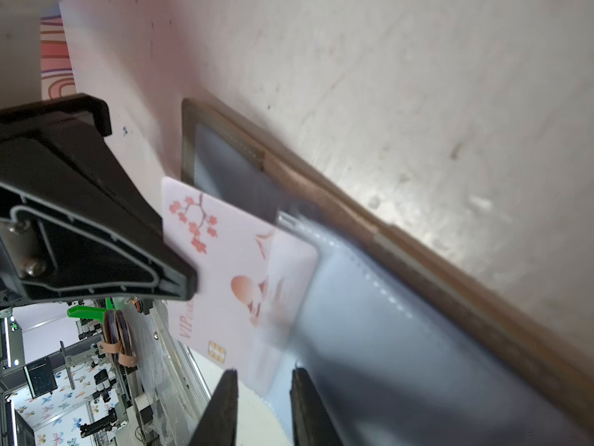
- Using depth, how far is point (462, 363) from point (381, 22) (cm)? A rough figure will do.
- 6 cm
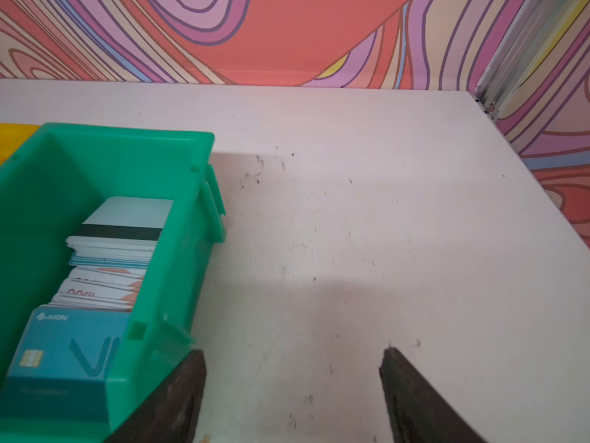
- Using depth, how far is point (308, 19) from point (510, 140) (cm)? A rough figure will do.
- 35 cm
